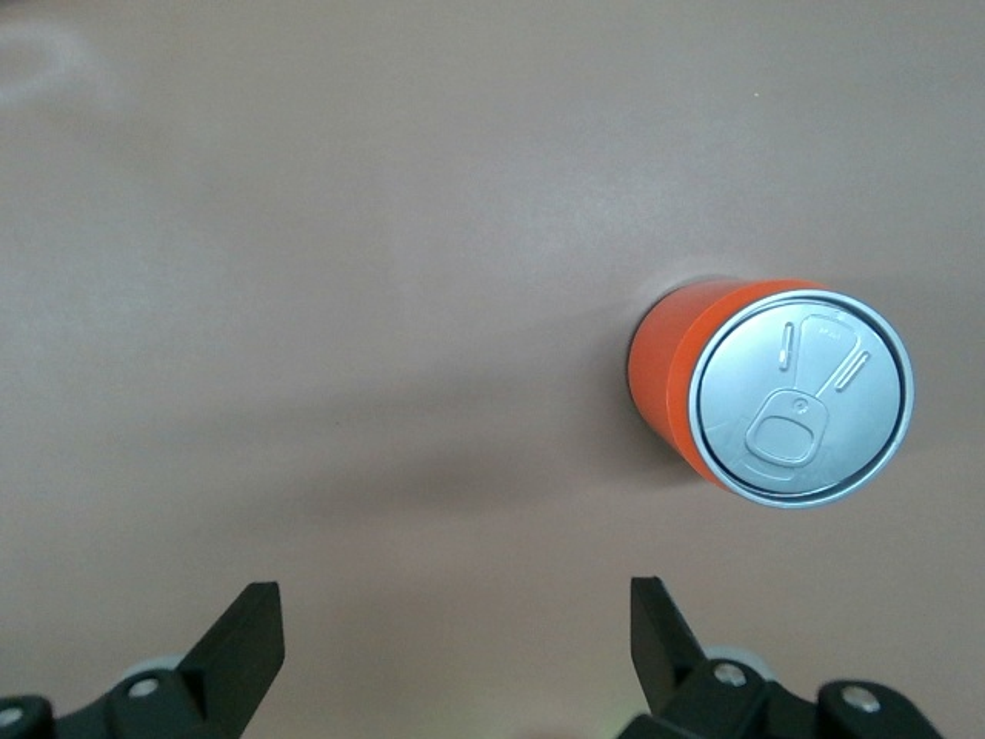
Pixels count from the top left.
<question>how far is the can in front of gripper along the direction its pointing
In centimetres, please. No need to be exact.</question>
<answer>about 28 cm</answer>
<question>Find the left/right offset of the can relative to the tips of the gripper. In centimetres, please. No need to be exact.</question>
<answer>right: 22 cm</answer>
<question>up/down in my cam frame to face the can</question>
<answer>up</answer>
